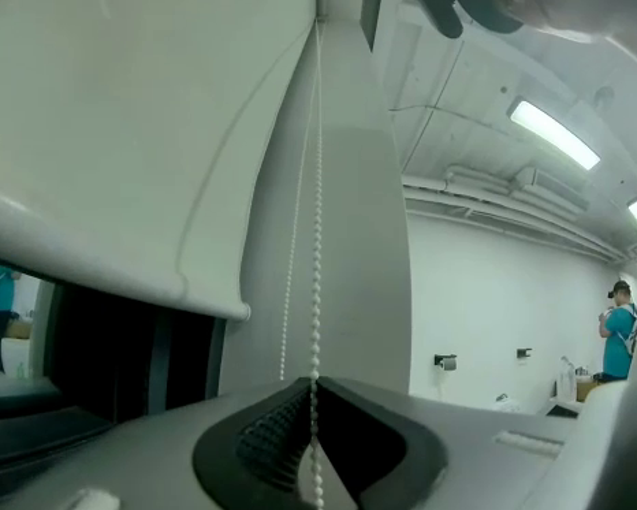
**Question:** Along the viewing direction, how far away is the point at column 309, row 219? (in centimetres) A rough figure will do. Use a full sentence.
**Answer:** The point at column 309, row 219 appears at a camera distance of 28 centimetres.

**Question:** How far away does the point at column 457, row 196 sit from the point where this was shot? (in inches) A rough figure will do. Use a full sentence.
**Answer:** The point at column 457, row 196 has a depth from the camera of 73 inches.

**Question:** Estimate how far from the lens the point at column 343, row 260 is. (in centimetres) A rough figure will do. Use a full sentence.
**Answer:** In this image, the depth of the point at column 343, row 260 is roughly 26 centimetres.

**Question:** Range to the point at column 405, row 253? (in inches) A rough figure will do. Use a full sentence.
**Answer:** Looking through the camera, the point at column 405, row 253 is about 10 inches away.

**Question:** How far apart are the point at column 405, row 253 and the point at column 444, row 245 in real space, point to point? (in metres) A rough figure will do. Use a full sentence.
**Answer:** The distance separating the point at column 405, row 253 and the point at column 444, row 245 is roughly 2.21 metres.

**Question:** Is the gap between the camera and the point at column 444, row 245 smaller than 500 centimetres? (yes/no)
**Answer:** yes

